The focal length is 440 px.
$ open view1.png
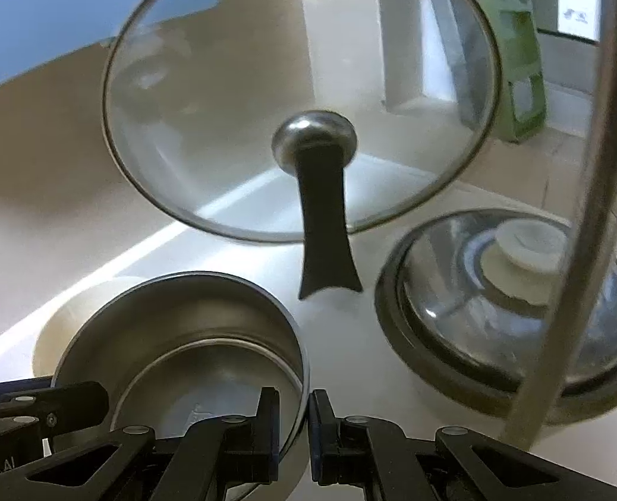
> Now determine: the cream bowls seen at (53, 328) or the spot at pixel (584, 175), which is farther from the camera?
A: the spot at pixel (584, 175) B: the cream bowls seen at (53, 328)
B
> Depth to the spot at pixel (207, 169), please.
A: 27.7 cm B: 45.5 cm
B
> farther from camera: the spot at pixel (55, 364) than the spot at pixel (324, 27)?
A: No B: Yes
A
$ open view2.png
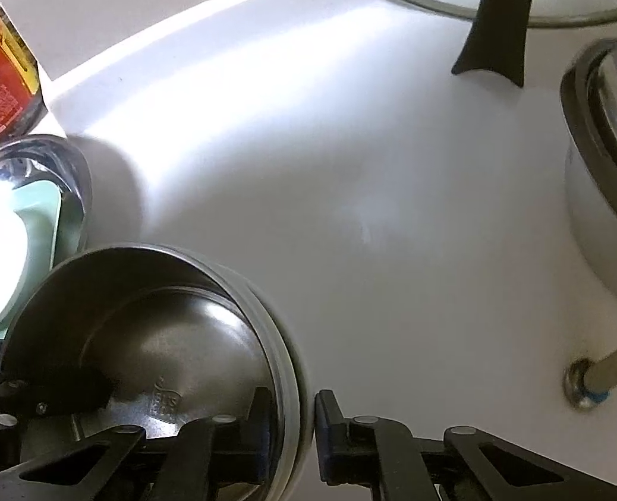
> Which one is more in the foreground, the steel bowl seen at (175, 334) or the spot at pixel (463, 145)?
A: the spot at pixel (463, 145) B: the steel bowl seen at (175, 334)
B
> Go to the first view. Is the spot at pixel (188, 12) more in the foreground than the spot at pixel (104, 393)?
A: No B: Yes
A
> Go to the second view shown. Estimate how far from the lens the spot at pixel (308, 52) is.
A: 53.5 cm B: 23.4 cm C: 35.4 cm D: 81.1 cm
C
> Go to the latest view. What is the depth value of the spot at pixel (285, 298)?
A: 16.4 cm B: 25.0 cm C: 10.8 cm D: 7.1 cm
B
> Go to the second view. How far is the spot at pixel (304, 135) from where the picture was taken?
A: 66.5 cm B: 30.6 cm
B
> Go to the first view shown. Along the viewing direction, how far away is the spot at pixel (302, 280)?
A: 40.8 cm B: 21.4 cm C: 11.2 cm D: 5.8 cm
A
